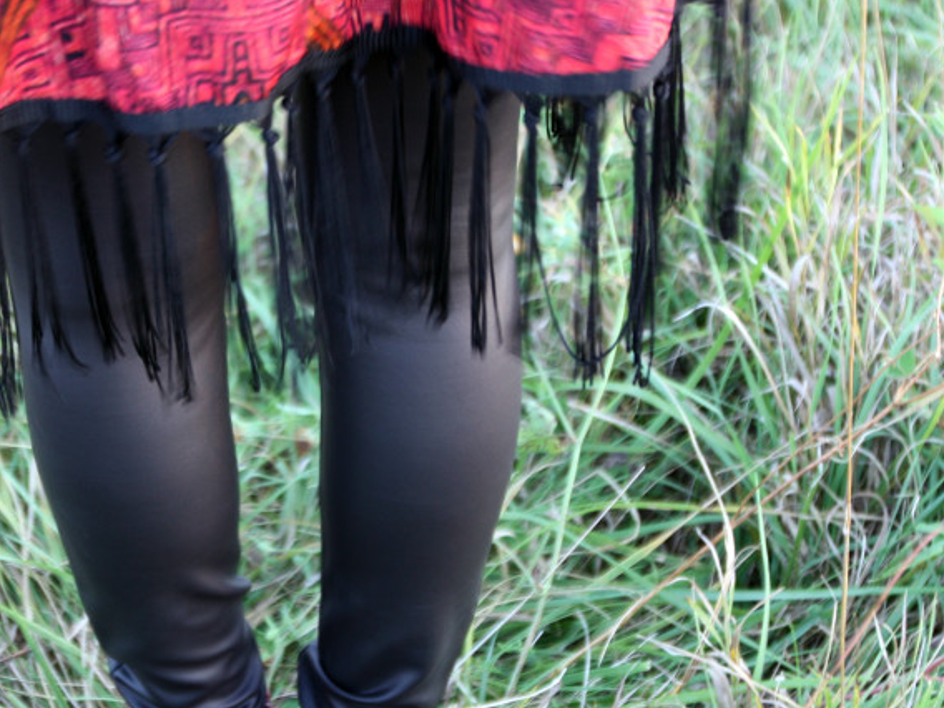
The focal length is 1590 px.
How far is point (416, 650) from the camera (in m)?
0.980
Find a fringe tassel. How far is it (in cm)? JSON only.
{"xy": [642, 243], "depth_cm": 89.2}
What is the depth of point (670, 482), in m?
1.434
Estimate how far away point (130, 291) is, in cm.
83.4
